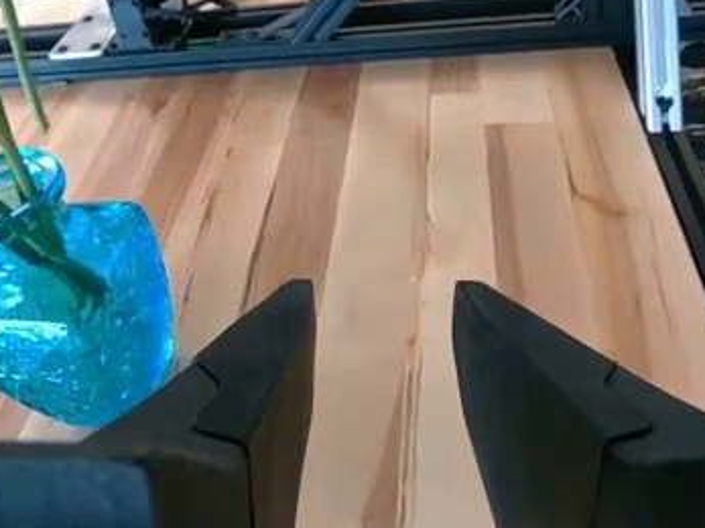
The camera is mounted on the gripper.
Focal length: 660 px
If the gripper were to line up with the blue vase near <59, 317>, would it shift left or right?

left

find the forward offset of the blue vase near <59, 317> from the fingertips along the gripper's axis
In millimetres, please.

105

